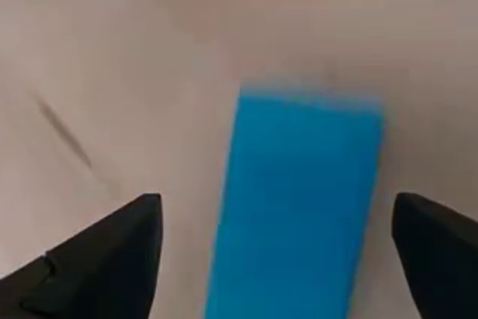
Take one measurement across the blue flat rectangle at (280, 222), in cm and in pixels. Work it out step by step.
Physical size ≈ 3.5 cm
Opposite edges: (219, 213), (363, 236)
Size in pixels = √((363 − 219)² + (236 − 213)²) = 146 px
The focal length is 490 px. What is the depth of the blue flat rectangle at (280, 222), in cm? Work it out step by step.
Depth = focal length × physical size / size in pixels = 490 × 3.5 / 146 = 11.7 cm
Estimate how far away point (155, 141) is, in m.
0.150
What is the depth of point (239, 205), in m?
0.122
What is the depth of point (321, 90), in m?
0.134
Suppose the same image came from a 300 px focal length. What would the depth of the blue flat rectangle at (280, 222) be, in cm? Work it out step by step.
Depth = focal length × physical size / size in pixels = 300 × 3.5 / 146 = 7.2 cm
